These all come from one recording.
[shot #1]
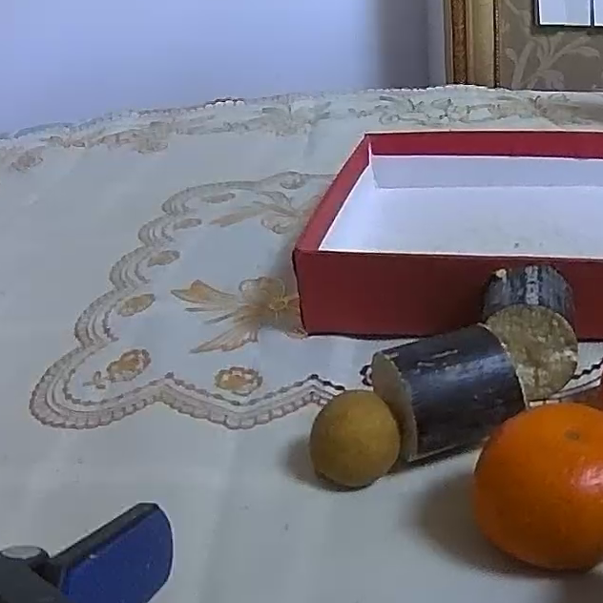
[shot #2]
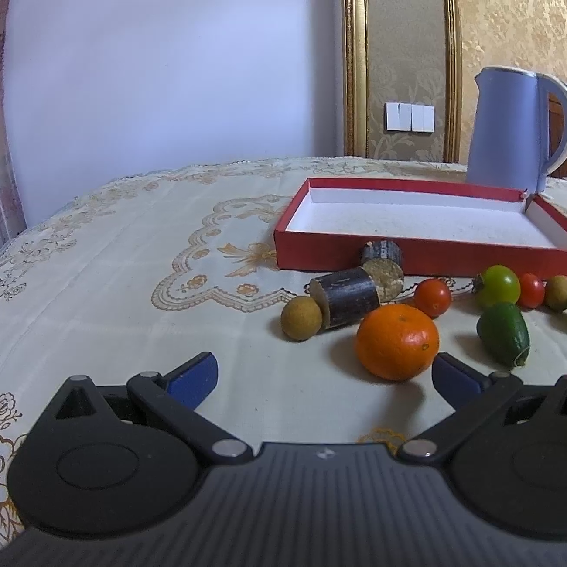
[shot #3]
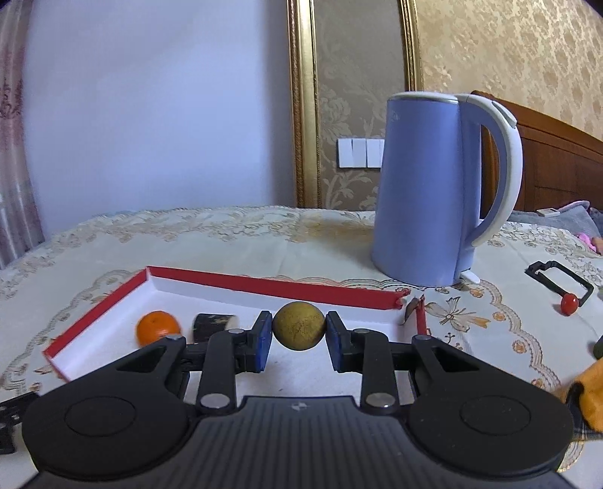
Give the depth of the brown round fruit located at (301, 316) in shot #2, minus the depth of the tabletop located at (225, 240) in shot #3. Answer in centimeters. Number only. -28.8
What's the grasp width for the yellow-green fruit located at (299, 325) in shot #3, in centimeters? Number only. 2.5
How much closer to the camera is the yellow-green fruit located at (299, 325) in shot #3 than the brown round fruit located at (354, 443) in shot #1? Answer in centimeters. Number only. 6.0
